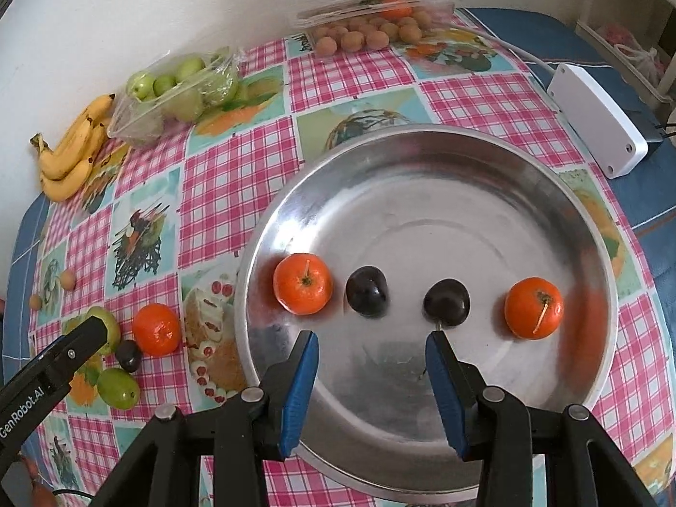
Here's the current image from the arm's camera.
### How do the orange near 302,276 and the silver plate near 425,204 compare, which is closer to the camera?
the orange

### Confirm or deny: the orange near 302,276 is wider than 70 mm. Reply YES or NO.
NO

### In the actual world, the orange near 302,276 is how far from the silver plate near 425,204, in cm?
10.0 cm

